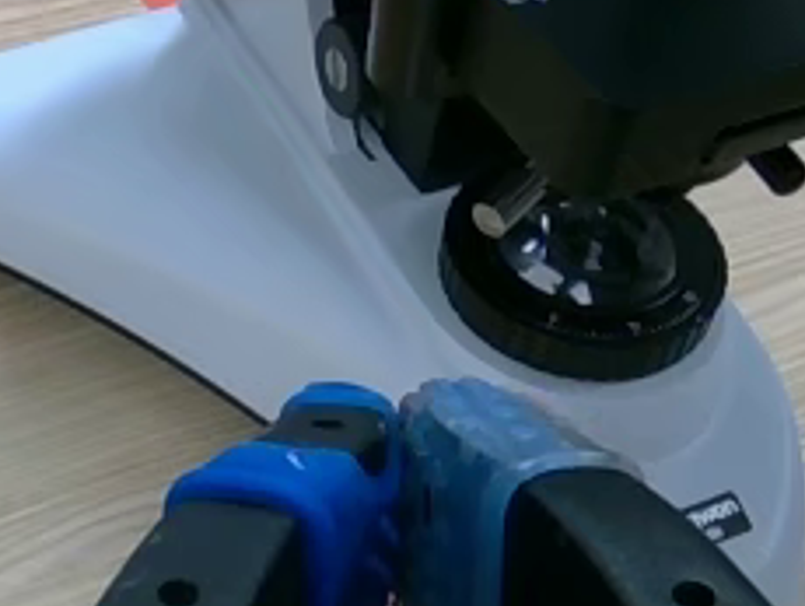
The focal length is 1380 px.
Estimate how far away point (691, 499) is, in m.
0.304
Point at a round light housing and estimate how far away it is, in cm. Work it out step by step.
Pixel: (589, 281)
Endpoints: (441, 285), (721, 290)
Apparent span = sqrt((721 - 441)^2 + (290 - 285)^2) = 280 px
Real span: about 6.2 cm
Depth = focal length * real span / apparent span = 1380 * 6.2 / 280 = 30.6 cm
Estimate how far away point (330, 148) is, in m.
0.344
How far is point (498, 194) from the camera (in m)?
0.315
